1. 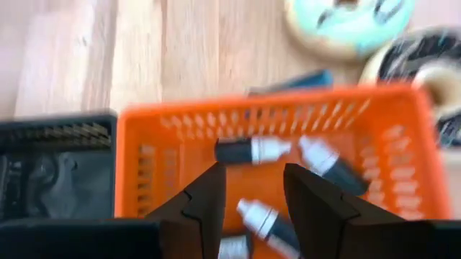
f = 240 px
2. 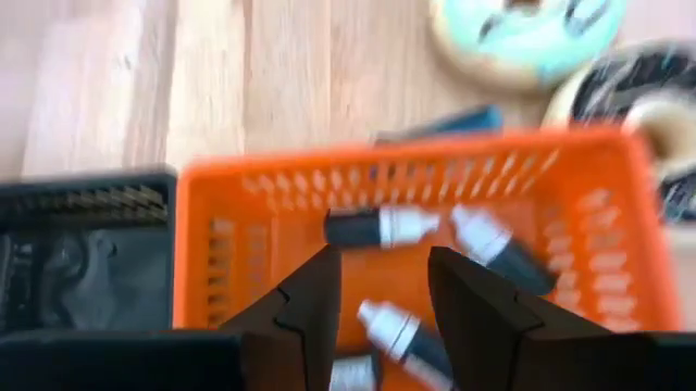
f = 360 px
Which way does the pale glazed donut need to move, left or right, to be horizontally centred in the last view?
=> left
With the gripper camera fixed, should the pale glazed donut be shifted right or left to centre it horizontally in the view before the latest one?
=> left
